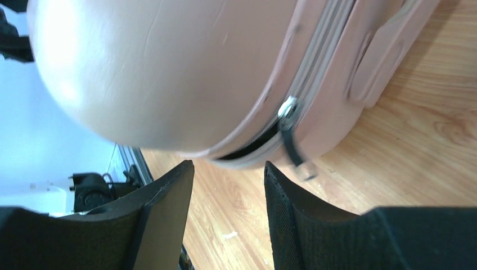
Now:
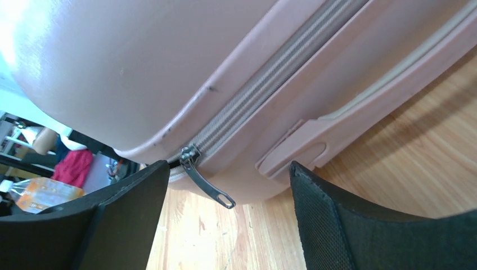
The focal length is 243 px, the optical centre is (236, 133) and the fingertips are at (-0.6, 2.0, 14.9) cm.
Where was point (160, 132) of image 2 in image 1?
[261, 97]
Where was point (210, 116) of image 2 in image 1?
[300, 59]
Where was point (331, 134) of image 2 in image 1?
[407, 29]
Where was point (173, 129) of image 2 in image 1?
[273, 87]
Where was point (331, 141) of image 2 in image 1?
[407, 36]
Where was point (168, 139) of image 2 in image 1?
[268, 101]
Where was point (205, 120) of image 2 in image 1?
[297, 64]
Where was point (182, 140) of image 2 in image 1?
[279, 97]
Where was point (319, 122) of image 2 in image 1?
[392, 23]
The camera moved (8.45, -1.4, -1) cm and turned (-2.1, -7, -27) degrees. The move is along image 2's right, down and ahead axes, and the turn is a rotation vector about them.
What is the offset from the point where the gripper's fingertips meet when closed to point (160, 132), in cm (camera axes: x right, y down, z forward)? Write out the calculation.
Match in image 1: (261, 97)
Lens distortion: small
Corrected for the turn = (261, 97) rotated by (2.1, 7, 27) degrees = (307, 110)
Disparity in x = 307 - 160 = 147 px
Pixels from centre = 307 - 236 = 71 px
Depth = (focal length * move right - pixels from centre * move ahead) / disparity = (243 * 8.45 - 71 * (-1)) / 147 = (2053.35 - (-71)) / 147 = 2124.35 / 147 = 14.5 cm
Right of the camera = (x - centre x) * depth / focal length = (160 - 236) * 14.5 / 243 = -4.5 cm
Down from the camera = (y - centre y) * depth / focal length = (132 - 133) * 14.5 / 243 = -0.1 cm
Offset = (right, down, depth) - fingertips = (-4.5, -0.1, 14.5) - (-0.6, 2.0, 14.9) = (-3.9, -2.1, -0.4) cm
Between the fingers? maybe
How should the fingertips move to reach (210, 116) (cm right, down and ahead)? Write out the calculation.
Match in image 1: (300, 59)
Lens distortion: small
Corrected for the turn = (300, 59) rotated by (2.1, 7, 27) degrees = (364, 92)
Disparity in x = 364 - 210 = 154 px
Pixels from centre = 364 - 236 = 128 px
Depth = (focal length * move right - pixels from centre * move ahead) / disparity = (243 * 8.45 - 128 * (-1)) / 154 = (2053.35 - (-128)) / 154 = 2181.35 / 154 = 14.2 cm
Right of the camera = (x - centre x) * depth / focal length = (210 - 236) * 14.2 / 243 = -1.5 cm
Down from the camera = (y - centre y) * depth / focal length = (116 - 133) * 14.2 / 243 = -1.0 cm
Offset = (right, down, depth) - fingertips = (-1.5, -1.0, 14.2) - (-0.6, 2.0, 14.9) = (-0.9, -3.0, -0.7) cm
Between the fingers? no
